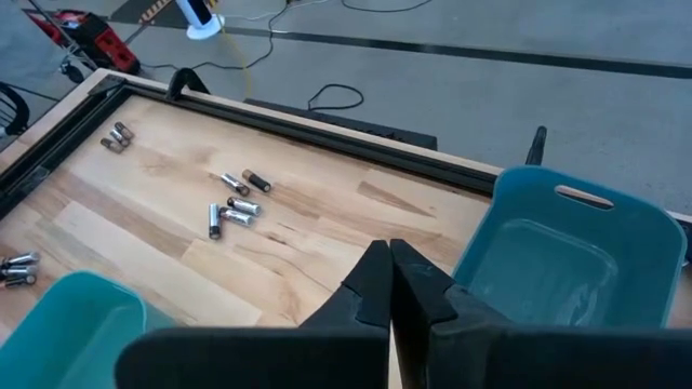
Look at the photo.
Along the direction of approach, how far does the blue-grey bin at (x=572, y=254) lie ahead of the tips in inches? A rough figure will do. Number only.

8

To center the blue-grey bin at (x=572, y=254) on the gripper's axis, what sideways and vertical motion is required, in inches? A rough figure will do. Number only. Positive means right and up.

(8, -5)

